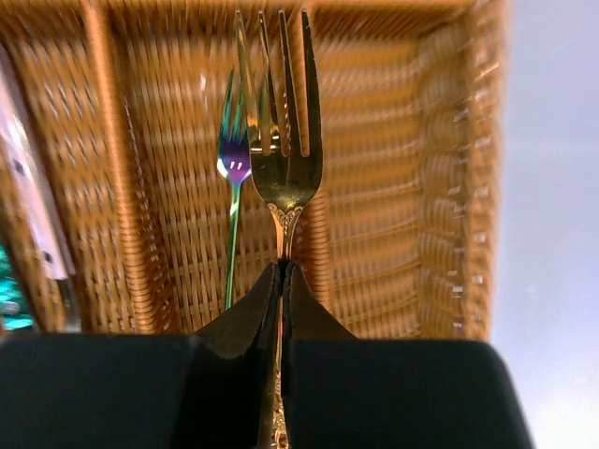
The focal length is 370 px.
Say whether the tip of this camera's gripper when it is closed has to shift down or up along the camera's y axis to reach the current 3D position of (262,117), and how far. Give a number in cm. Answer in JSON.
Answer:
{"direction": "up", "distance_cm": 6.0}

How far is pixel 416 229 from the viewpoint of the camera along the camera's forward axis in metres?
0.259

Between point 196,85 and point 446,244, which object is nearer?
point 196,85

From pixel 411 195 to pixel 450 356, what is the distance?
230 millimetres

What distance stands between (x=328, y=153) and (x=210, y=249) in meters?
0.092

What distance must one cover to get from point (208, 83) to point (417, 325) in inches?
8.59

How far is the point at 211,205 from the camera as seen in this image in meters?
0.211

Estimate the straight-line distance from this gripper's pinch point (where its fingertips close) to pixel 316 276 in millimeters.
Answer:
43

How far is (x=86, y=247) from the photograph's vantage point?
0.198m

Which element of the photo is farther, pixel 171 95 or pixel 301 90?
pixel 171 95

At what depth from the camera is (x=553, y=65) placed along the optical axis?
261mm

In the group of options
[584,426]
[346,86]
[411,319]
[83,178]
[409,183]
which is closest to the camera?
[83,178]

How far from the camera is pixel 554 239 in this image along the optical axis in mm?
288

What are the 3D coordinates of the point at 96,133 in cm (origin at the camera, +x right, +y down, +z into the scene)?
(-10.5, -5.0, 18.8)

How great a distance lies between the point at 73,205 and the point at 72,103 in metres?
0.052

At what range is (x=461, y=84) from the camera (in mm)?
202

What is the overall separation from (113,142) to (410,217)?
0.188 metres

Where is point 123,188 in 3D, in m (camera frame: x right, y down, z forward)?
(-0.073, -0.017, 0.152)

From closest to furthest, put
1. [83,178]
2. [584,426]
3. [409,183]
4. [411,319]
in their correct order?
[83,178], [409,183], [411,319], [584,426]

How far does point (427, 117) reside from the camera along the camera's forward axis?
0.231 meters

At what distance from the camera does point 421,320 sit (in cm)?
27.0

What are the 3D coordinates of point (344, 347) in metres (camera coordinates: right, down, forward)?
(0.004, 0.011, 0.033)

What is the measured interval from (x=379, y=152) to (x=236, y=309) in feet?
0.570

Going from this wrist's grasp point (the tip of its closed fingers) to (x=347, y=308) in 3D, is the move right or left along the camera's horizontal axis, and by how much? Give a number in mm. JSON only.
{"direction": "right", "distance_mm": 40}

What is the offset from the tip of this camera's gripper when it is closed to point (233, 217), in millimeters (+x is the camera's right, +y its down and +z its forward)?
(-32, -24, 61)

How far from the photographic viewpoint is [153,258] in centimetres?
17.7

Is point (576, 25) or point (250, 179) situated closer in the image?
point (250, 179)
